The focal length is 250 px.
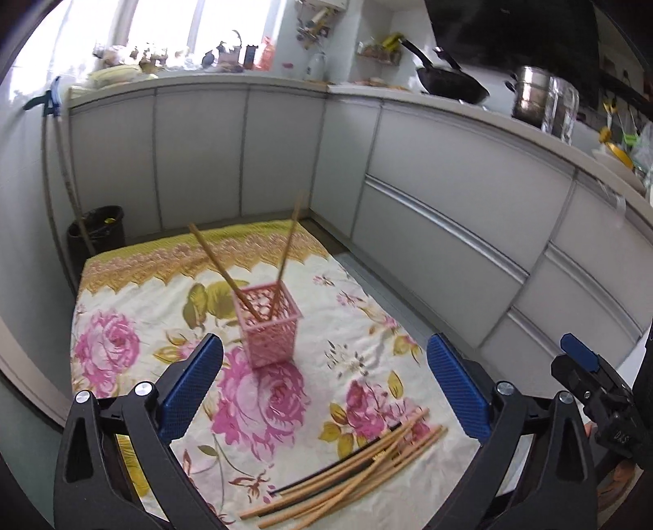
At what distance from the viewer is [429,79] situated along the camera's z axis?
763 mm

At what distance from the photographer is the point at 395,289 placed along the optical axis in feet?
3.415

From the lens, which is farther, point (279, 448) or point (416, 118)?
point (416, 118)

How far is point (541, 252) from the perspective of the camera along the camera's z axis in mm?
484

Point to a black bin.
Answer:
[96,232]

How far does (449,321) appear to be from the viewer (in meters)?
0.796

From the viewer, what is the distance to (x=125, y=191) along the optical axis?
0.775m

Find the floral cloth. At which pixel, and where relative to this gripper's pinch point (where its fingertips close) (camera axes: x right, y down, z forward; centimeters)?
[135,310], offset (-34.9, 4.5, 22.7)

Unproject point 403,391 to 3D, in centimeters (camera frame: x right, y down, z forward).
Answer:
(11.7, 19.2, 33.9)

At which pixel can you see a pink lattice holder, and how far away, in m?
(269, 328), 0.298 m

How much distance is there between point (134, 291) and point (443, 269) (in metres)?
0.868

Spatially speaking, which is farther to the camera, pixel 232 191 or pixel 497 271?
pixel 232 191

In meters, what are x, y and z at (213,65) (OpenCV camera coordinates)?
(-0.671, -1.192, 1.016)

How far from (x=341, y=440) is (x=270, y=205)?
1.183 meters

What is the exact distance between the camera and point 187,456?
20.6 centimetres

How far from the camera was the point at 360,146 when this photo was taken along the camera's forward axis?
3.169ft

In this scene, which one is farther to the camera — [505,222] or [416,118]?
[416,118]

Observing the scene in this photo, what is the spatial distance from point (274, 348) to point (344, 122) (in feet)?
3.399

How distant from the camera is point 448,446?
0.259 m

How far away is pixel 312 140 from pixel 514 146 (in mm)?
952
